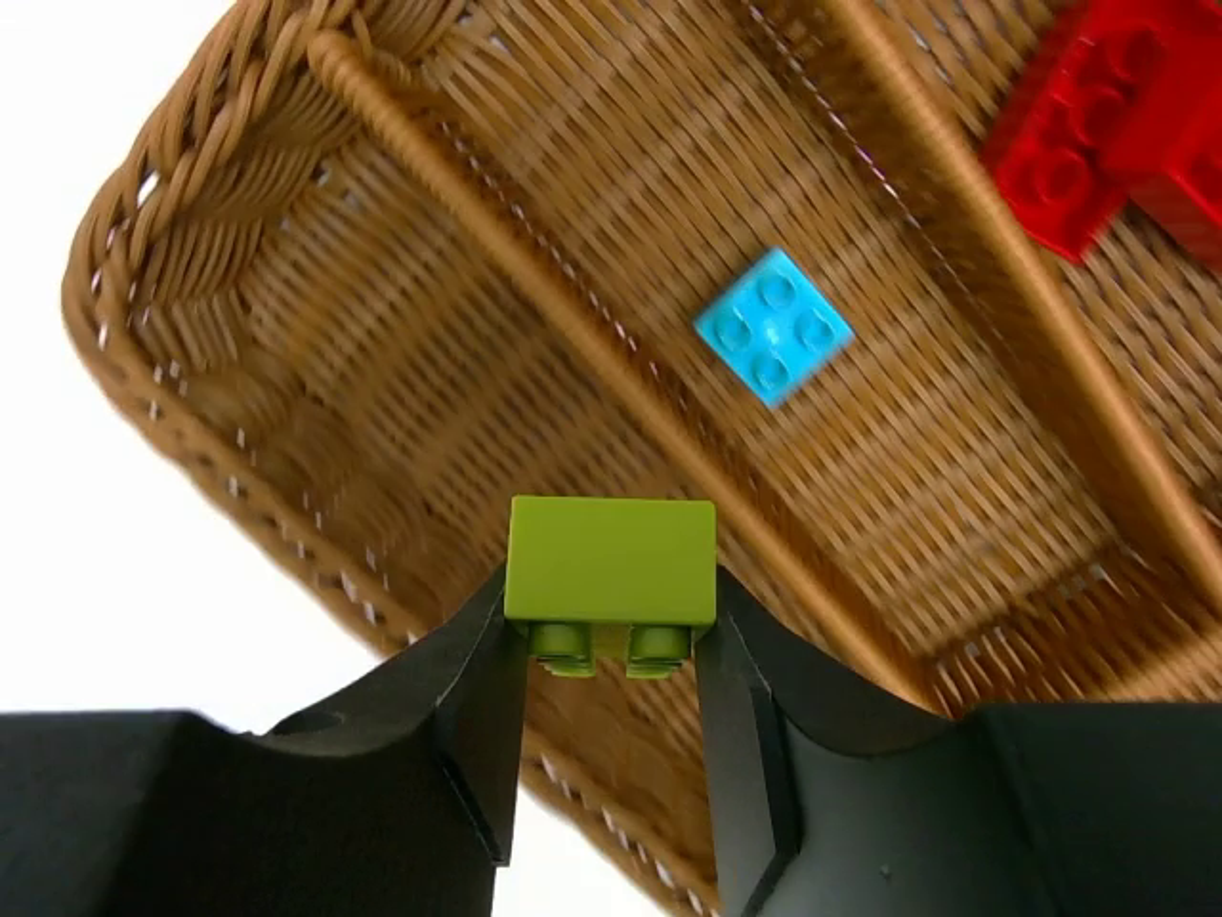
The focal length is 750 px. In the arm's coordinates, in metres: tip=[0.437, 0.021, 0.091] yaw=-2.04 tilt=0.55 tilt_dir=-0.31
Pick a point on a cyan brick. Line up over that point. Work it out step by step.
Cyan brick: pixel (774, 325)
Spot straight below the gripper: (610, 576)
Gap right in the picture ≈ 0.038 m
Gap up in the picture ≈ 0.040 m
Picture right, in the arm's axes = (cos(yaw), sin(yaw)) = (cos(-2.04), sin(-2.04)) = (-0.452, -0.892)
Picture up, in the arm's axes = (-sin(yaw), cos(yaw)) = (0.892, -0.452)
Move = gap right × picture right + gap up × picture up = 0.038 × (-0.452, -0.892) + 0.040 × (0.892, -0.452) = (0.019, -0.052) m
Target = tip + move = (0.437, 0.021) + (0.019, -0.052) = (0.456, -0.031) m
Distance to move = √(0.019² + (-0.052)²) = 0.055 m
Lined up to begin with (within 0.02 m)? 0.055 ≥ 0.02, so no
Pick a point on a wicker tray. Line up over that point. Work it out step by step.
Wicker tray: pixel (251, 325)
Spot straight below the gripper: (610, 576)
Gap right in the picture ≈ -0.121 m
Gap up in the picture ≈ 0.038 m
Picture right, in the arm's axes = (cos(yaw), sin(yaw)) = (cos(-2.04), sin(-2.04)) = (-0.452, -0.892)
Picture up, in the arm's axes = (-sin(yaw), cos(yaw)) = (0.892, -0.452)
Move = gap right × picture right + gap up × picture up = -0.121 × (-0.452, -0.892) + 0.038 × (0.892, -0.452) = (0.089, 0.091) m
Target = tip + move = (0.437, 0.021) + (0.089, 0.091) = (0.526, 0.112) m
Distance to move = √(0.089² + 0.091²) = 0.127 m
Lined up to begin with (within 0.02 m)? 0.127 ≥ 0.02, so no
